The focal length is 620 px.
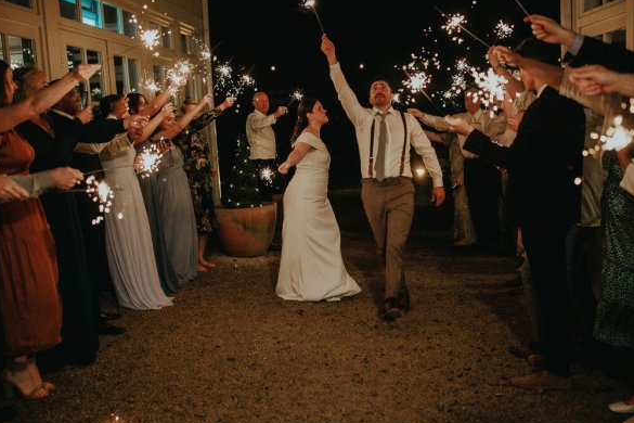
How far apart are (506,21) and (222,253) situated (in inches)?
436

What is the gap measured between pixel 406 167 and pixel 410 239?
417 cm

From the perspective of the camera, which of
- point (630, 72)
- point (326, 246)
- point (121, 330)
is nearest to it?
point (630, 72)

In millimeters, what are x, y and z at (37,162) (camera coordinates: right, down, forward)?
(-2169, -383, 4787)

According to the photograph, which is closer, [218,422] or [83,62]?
[218,422]

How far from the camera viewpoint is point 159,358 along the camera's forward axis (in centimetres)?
523

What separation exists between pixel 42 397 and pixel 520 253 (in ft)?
17.7

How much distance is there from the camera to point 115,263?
6.56 metres

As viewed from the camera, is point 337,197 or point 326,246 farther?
point 337,197

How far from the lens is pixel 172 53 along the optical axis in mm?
11332

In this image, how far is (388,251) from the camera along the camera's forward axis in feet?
20.4

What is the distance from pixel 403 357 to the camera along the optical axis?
198 inches

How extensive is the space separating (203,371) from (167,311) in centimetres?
189

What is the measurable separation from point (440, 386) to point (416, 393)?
0.69ft

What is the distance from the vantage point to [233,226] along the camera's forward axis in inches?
369

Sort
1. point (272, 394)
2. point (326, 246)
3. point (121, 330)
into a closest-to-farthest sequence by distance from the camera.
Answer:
1. point (272, 394)
2. point (121, 330)
3. point (326, 246)

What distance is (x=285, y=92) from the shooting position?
20.7 m

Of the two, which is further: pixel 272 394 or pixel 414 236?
pixel 414 236

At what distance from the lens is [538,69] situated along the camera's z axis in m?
4.01

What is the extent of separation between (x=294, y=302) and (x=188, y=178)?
2754 mm

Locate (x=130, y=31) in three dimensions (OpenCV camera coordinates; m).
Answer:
(-2.85, -2.74, 9.43)

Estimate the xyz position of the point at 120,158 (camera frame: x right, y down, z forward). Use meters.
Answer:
(-2.05, -0.55, 6.44)

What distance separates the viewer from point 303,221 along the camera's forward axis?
702 centimetres
